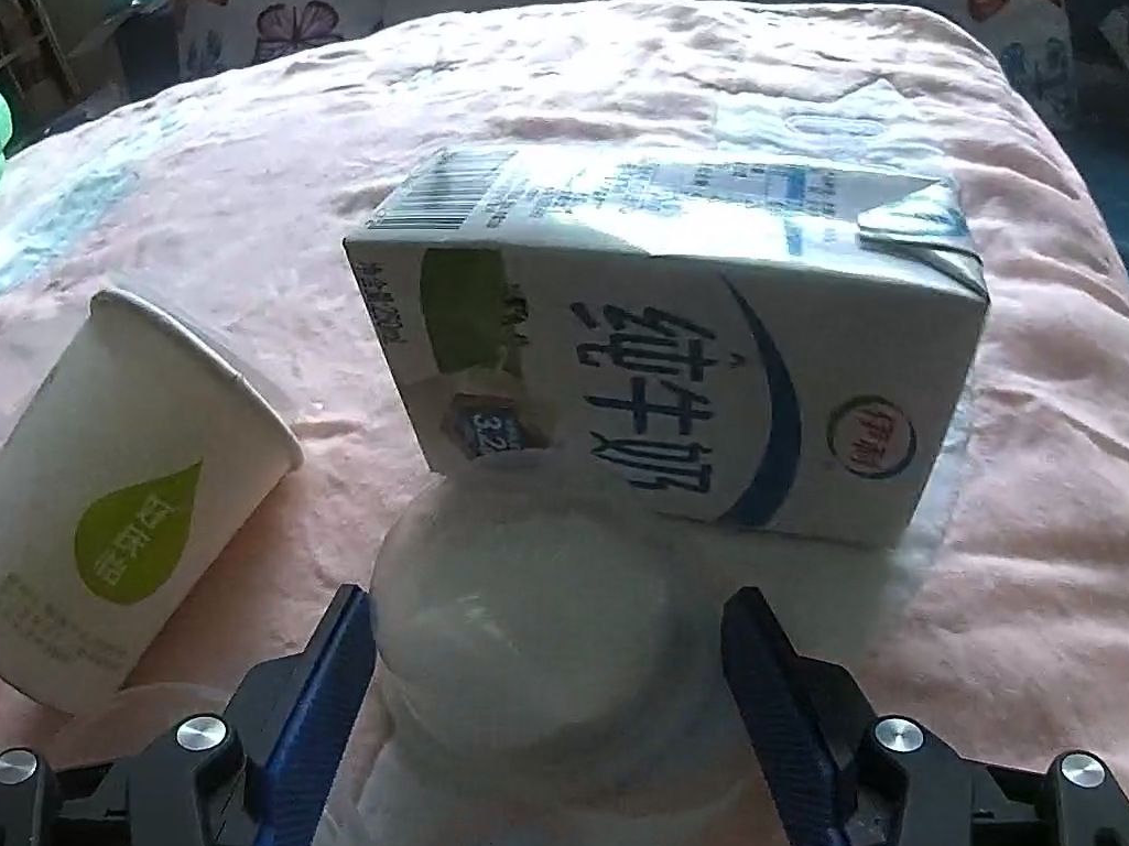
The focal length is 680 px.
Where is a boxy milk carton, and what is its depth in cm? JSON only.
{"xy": [748, 333], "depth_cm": 10.0}
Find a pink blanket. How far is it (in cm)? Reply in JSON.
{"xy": [1066, 617], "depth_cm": 10.4}
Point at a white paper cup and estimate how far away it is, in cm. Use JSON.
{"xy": [148, 447], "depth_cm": 11.8}
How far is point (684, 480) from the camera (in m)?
0.131
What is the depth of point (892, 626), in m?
0.117
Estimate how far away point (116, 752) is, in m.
0.124
